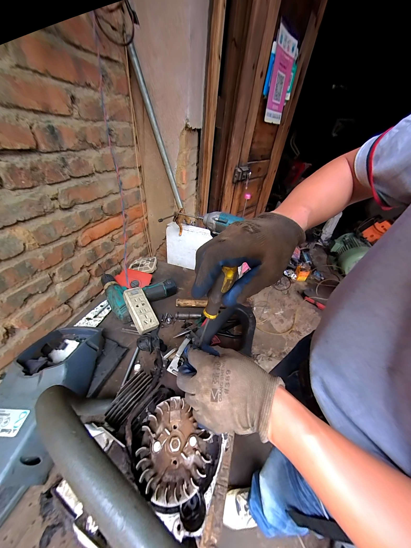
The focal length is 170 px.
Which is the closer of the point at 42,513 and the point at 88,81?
the point at 42,513

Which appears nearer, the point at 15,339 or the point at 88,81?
the point at 88,81

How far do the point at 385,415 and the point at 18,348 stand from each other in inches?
28.18

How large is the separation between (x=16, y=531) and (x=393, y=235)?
60.1cm

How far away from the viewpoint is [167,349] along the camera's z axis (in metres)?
0.446

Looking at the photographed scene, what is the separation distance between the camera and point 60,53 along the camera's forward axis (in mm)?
288

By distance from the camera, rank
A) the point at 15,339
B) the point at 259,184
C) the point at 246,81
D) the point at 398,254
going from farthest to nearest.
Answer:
the point at 259,184 > the point at 246,81 > the point at 15,339 > the point at 398,254

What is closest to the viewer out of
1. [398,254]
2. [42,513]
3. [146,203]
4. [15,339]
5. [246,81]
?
[398,254]

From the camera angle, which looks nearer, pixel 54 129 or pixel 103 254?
pixel 54 129

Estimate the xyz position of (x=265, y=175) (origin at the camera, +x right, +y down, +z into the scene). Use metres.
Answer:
(0.332, -0.541, 0.965)

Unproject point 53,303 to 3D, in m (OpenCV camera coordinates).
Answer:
(-0.431, 0.082, 0.494)

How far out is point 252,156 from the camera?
79.6 cm

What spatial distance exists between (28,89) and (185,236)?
0.500m

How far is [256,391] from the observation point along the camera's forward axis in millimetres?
207

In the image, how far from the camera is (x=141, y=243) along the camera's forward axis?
32.05 inches

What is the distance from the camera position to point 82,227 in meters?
0.517

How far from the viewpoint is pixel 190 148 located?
0.640 meters

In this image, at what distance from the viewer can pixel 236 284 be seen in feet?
0.671

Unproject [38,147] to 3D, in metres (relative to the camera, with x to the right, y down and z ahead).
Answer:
(-0.342, -0.259, 0.359)

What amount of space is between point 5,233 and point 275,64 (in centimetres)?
92.4

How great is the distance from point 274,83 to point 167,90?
0.437 meters

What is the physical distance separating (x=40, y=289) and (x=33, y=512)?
40.7 centimetres

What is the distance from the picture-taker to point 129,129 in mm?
516
